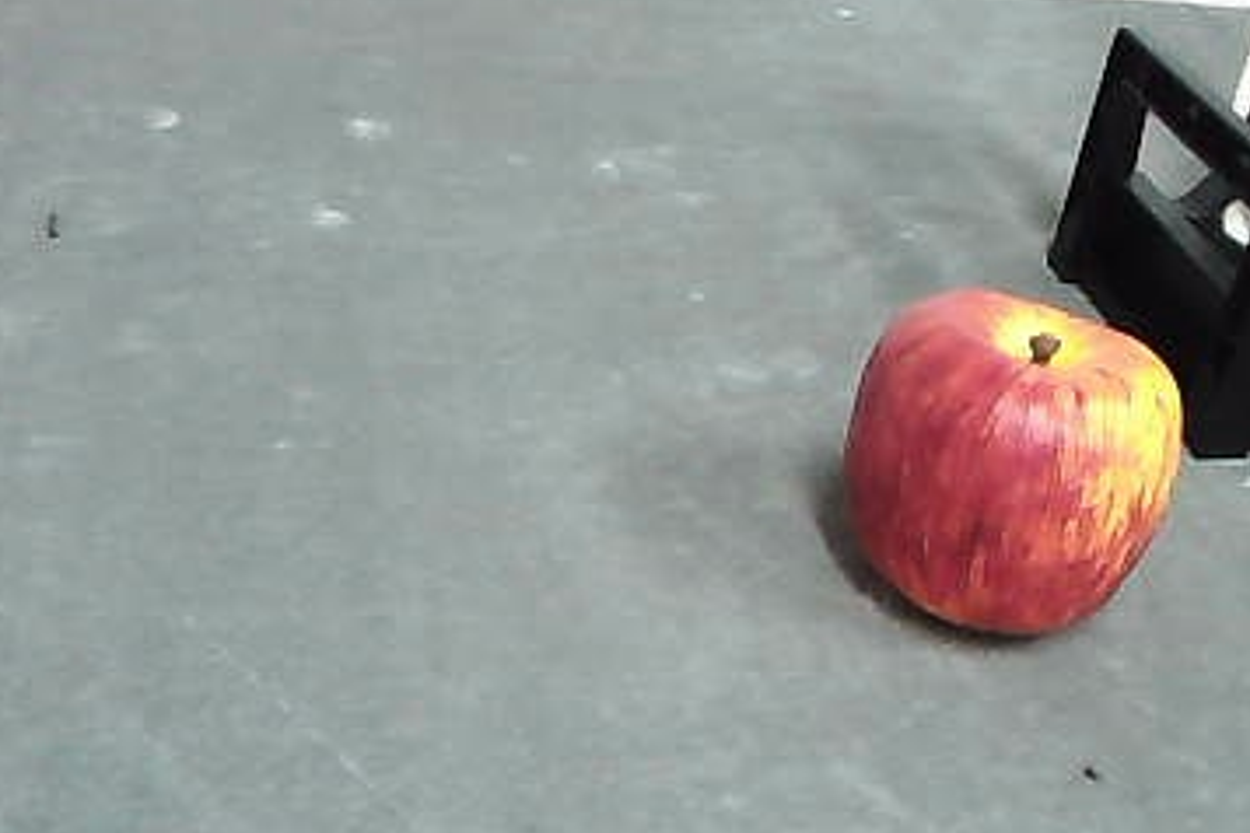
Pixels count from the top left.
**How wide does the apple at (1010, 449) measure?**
approximately 7.1 centimetres

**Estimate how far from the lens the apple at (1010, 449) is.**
approximately 33.1 centimetres

